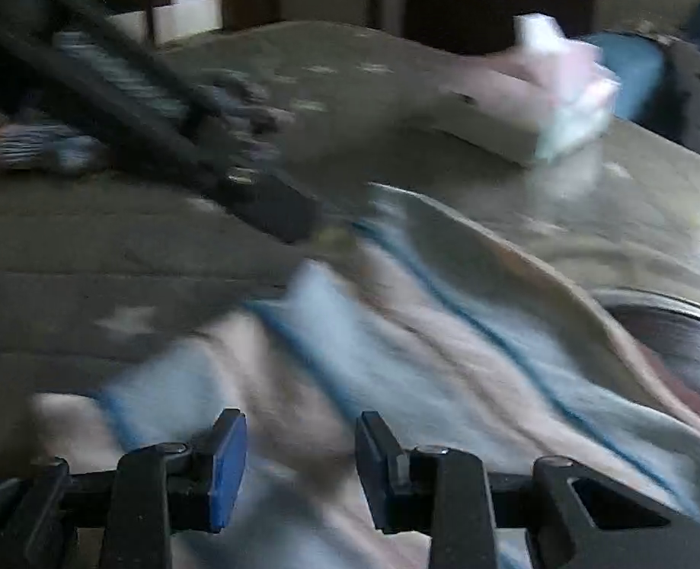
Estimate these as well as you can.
> Okay, the point at 425,170 versus the towel near 413,339: which one's closer to the camera?
The towel near 413,339, it seems.
> Okay, the point at 518,177 versus the point at 356,88: which one's closer to the camera?
The point at 518,177, it seems.
> Okay, the point at 199,426 versus the point at 394,82: which one's closer to the camera?
The point at 199,426, it seems.
> From the camera, how far is the point at 215,354 in centimeters? A rough figure will do.
Somewhere near 18 centimeters.
> Is the point at 352,326 nearer than 8.6 centimeters to the camera or not? Answer yes or no.
no
